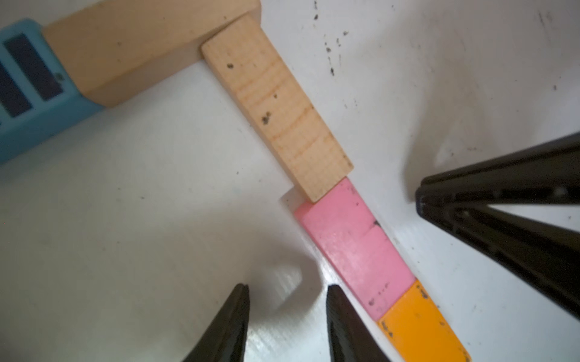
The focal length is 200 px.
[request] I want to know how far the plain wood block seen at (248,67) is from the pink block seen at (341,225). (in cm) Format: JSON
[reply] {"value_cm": 7.4}
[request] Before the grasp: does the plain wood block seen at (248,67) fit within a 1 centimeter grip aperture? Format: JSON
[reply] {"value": false}
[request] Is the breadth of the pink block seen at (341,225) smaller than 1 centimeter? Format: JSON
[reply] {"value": false}
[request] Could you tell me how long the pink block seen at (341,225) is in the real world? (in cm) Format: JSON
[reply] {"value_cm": 5.9}
